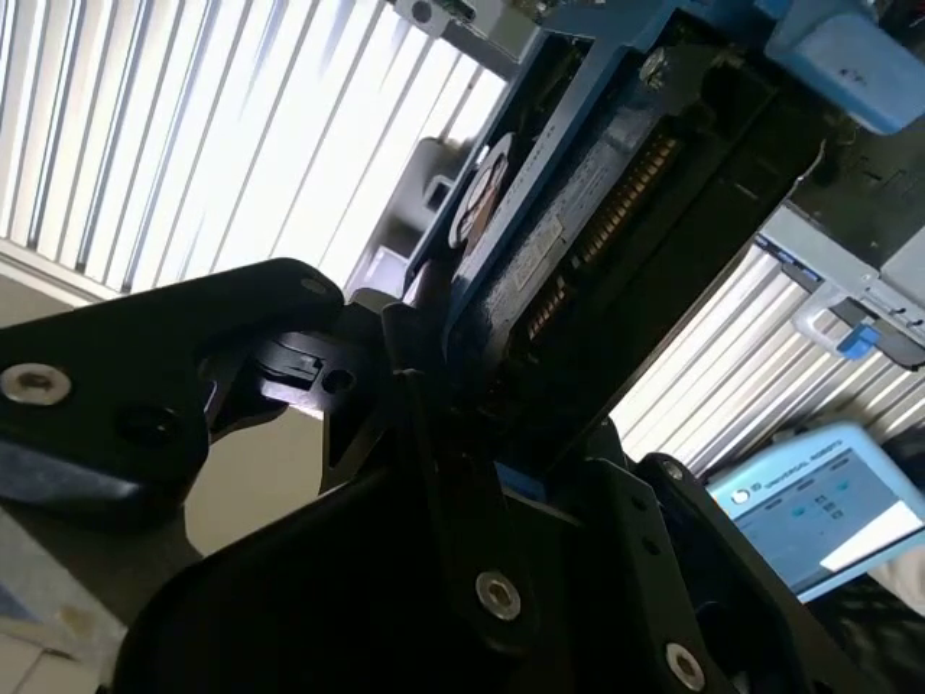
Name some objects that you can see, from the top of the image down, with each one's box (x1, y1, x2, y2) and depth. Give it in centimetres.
white window blind: [0, 0, 503, 296]; 43.9 cm
white window blind: [611, 247, 925, 473]; 53.5 cm
light blue electronic device: [708, 422, 925, 601]; 57.8 cm

